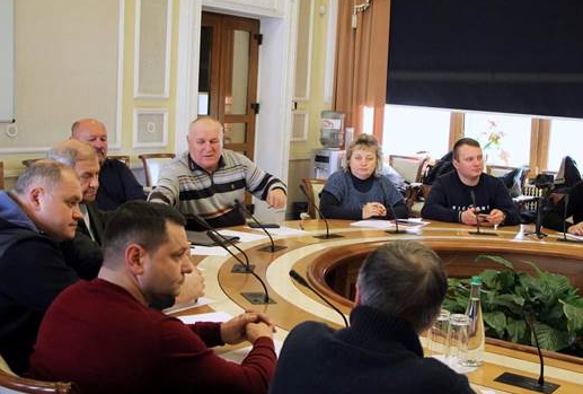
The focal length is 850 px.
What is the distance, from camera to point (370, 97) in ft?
28.7

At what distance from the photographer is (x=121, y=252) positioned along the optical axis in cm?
204

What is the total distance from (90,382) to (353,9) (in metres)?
7.25

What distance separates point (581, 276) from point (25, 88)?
4015mm

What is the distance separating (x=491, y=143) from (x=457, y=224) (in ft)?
12.0

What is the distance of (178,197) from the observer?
4597 millimetres

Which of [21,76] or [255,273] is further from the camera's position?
[21,76]

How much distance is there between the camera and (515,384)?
2.29 meters

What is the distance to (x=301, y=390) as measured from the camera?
1.57 m

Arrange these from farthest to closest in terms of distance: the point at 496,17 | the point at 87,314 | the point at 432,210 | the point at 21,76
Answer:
the point at 496,17 > the point at 21,76 > the point at 432,210 > the point at 87,314

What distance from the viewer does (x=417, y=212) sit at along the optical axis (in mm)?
7775

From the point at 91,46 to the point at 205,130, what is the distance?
226 cm

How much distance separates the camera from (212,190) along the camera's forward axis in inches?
184

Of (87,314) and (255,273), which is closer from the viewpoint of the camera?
(87,314)

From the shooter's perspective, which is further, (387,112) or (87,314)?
(387,112)

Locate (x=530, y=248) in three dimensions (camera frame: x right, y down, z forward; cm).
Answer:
(124, 27, 436)

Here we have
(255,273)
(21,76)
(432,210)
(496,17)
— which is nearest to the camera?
(255,273)

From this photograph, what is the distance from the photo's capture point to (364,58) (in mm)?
8735

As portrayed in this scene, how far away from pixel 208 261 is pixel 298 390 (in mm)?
2066

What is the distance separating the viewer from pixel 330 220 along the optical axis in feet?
16.1

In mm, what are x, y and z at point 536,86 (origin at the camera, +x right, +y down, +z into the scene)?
(2290, -1035, 7911)

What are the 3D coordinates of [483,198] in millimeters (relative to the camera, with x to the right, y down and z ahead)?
(1159, 7, 5111)

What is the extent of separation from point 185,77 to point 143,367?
555 cm
